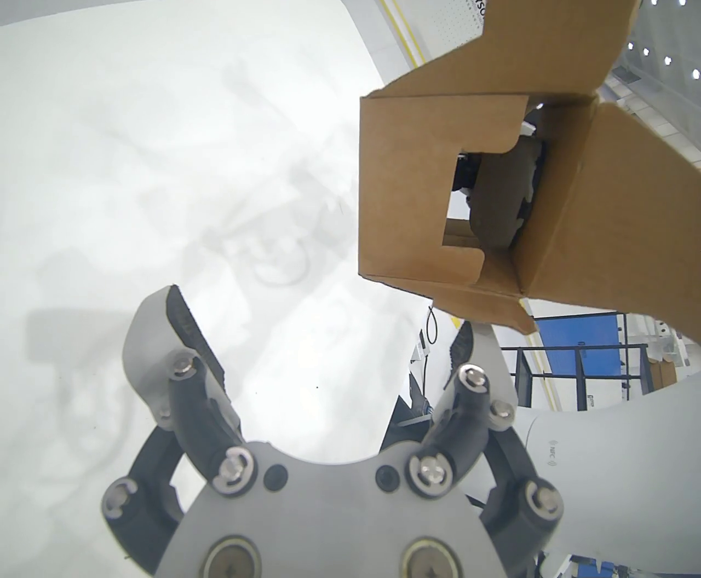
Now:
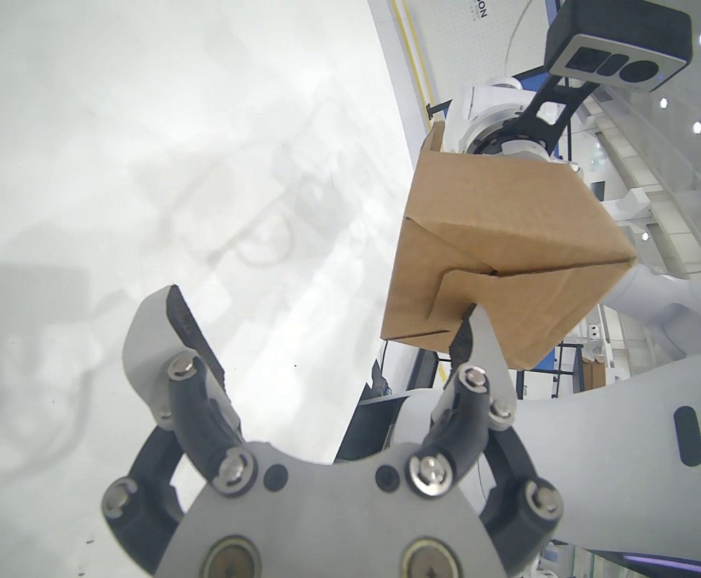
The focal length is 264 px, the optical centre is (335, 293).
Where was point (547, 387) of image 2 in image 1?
[616, 394]
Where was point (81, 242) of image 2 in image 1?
[118, 278]
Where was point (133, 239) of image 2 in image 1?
[161, 272]
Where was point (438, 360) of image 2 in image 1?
hidden
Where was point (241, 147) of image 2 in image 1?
[253, 182]
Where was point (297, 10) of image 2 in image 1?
[295, 53]
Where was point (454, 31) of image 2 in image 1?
[461, 41]
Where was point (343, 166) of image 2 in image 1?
[354, 185]
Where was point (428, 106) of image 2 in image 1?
hidden
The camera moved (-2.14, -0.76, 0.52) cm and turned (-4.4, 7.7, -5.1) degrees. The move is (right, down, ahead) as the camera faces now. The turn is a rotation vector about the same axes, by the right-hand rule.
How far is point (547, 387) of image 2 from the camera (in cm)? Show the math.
Same point in image 1: (616, 394)
Lens distortion: too large to triangulate
Estimated depth ≈ 312.1 cm
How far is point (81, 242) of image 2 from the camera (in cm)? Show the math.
Same point in image 1: (118, 278)
Lens distortion: too large to triangulate
Estimated depth ≈ 15.7 cm
